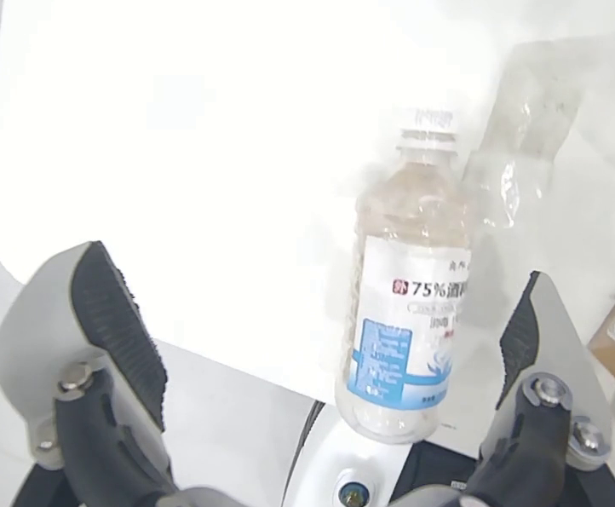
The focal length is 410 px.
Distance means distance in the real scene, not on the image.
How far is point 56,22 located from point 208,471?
112.9cm

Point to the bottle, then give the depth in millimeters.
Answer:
(411,303), 199 millimeters

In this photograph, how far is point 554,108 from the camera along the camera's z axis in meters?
0.219

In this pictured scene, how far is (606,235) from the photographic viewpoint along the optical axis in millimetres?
233

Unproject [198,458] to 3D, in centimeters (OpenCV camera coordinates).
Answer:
(-29.4, 55.5, 109.4)

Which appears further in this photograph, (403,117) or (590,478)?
(403,117)

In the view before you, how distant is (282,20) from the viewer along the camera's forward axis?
23.0 centimetres

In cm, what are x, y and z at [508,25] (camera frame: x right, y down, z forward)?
(10.8, -12.3, 21.1)

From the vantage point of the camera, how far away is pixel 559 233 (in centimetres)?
23.7

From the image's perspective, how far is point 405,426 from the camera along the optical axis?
217 mm

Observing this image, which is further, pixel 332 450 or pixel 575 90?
pixel 332 450

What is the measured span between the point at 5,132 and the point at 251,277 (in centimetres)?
19.8

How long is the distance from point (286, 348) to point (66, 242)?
0.581ft

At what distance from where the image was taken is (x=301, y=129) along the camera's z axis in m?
0.246

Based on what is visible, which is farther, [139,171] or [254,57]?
[139,171]

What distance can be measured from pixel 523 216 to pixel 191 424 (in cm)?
105.3

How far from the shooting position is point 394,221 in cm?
19.6

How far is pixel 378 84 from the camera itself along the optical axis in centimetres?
23.1

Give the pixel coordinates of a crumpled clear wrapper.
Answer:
(524, 141)
